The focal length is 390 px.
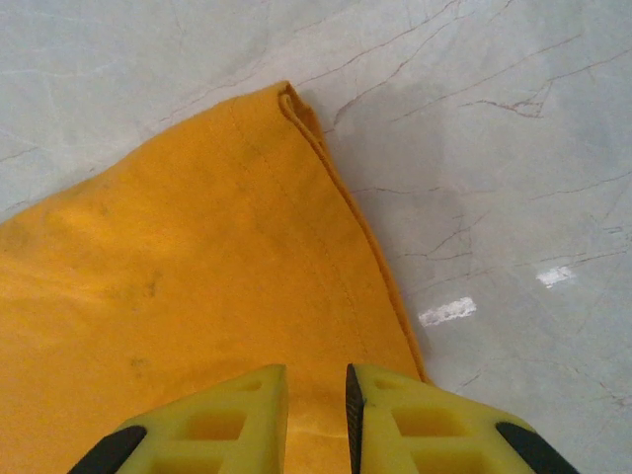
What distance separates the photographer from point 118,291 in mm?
144

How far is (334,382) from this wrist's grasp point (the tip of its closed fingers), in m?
0.05

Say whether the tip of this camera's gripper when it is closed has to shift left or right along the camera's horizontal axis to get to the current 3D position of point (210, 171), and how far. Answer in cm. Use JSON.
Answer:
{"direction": "left", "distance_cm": 3.1}

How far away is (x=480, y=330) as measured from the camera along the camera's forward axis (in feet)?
0.42

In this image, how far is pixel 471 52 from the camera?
0.353ft

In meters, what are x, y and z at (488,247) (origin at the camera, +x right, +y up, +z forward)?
(0.056, -0.003, 0.121)

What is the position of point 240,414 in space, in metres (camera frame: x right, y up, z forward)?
(-0.013, -0.031, 0.069)

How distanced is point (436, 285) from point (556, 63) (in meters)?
0.07

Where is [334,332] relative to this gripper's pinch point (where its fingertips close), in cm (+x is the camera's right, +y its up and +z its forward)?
(0.6, 0.3, 4.1)

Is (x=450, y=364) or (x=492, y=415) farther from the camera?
(x=450, y=364)

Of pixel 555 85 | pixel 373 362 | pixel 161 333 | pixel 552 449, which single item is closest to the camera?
pixel 552 449

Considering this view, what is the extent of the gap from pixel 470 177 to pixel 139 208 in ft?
0.34

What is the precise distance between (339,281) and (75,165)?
0.10 meters

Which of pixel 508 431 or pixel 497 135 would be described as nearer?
pixel 508 431

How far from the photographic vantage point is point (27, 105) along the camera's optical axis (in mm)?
138

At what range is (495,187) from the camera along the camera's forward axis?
11.6 centimetres

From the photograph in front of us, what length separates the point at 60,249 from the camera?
138 mm

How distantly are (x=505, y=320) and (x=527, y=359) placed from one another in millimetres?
17

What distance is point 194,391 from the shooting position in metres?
0.16

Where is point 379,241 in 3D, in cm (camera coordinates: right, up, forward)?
(2.2, -0.1, 12.7)

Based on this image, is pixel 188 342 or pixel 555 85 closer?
pixel 555 85

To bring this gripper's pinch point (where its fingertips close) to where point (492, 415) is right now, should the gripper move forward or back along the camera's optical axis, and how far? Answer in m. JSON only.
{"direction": "back", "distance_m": 0.028}

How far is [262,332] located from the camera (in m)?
0.14

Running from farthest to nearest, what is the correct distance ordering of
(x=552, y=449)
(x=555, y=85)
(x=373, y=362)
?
(x=373, y=362) → (x=555, y=85) → (x=552, y=449)

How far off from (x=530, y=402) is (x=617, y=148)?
0.09 metres

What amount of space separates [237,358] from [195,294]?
0.03 metres

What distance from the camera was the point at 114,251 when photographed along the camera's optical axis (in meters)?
0.14
